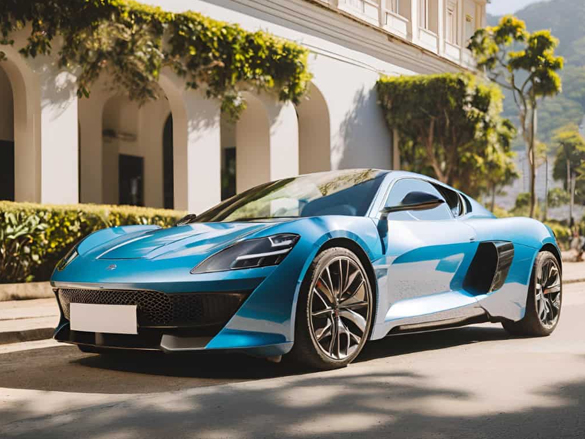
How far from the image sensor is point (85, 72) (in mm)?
12582

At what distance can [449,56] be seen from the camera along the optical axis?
1040 inches

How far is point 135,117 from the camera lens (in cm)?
1886

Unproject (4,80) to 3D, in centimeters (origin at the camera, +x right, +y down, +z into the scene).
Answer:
(-569, -274, 1587)

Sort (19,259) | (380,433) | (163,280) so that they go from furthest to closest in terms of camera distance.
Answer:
(19,259) → (163,280) → (380,433)

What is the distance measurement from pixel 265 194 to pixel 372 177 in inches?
30.9

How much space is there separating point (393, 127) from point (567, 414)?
17.7m

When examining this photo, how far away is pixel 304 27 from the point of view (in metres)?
17.8

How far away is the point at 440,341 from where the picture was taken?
622 centimetres

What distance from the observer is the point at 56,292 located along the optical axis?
482cm

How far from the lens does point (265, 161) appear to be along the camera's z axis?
16814mm

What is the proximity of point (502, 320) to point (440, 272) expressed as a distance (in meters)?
0.99

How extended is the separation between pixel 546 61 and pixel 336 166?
34.2ft

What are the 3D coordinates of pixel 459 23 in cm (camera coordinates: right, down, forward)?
(592, -696, 2855)

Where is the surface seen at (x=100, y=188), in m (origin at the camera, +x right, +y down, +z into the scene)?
(-4.09, -0.66, 17.11)

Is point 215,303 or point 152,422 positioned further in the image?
point 215,303

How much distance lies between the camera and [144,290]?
427 centimetres

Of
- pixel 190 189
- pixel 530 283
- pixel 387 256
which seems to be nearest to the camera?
pixel 387 256

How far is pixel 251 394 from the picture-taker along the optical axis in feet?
13.2

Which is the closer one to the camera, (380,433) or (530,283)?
(380,433)

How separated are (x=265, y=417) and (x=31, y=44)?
9823 millimetres

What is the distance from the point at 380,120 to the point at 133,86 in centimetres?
882

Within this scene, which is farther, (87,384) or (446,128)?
(446,128)
